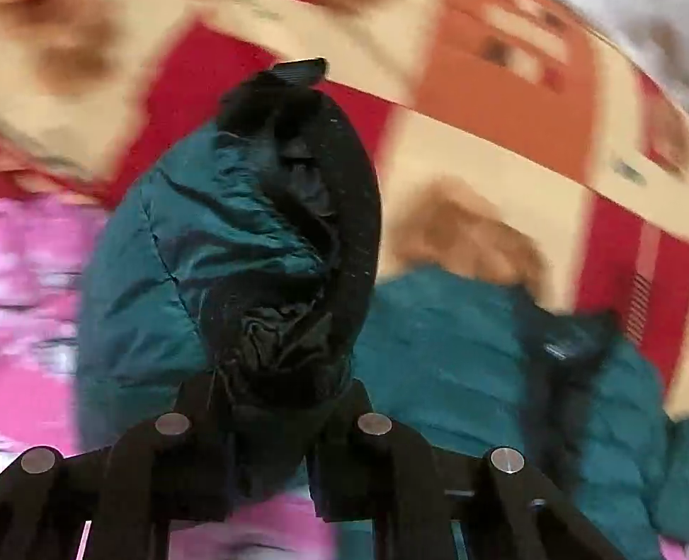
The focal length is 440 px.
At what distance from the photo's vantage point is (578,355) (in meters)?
0.453

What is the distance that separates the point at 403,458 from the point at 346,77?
0.443 metres

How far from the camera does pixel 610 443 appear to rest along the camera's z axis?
43.0cm

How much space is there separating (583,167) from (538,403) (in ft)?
0.973

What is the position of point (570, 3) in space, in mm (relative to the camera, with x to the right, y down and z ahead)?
(395, -428, 542)

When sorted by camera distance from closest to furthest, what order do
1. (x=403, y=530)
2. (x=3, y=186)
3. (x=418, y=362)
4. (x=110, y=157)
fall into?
1. (x=403, y=530)
2. (x=3, y=186)
3. (x=110, y=157)
4. (x=418, y=362)

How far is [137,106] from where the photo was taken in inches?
12.68

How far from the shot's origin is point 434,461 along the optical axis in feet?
0.243

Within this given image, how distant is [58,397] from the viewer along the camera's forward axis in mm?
263

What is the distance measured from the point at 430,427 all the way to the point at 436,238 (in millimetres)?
207

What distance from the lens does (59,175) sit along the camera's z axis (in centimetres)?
27.2

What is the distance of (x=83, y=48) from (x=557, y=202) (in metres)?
0.524

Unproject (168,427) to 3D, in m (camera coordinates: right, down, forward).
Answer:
(-0.032, 0.029, 0.075)

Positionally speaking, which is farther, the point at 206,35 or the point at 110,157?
the point at 206,35

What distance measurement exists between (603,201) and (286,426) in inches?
22.00

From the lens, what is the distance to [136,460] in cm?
6.6

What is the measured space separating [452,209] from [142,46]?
1.165 ft

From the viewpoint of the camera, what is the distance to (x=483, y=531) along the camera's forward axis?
0.229 feet

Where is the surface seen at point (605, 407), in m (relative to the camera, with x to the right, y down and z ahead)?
(0.320, 0.157, 0.445)

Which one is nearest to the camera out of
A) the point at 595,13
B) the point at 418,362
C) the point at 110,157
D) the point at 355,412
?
the point at 355,412

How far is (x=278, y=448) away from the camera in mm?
89

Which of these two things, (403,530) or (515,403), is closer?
(403,530)

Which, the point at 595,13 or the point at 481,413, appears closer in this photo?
the point at 481,413
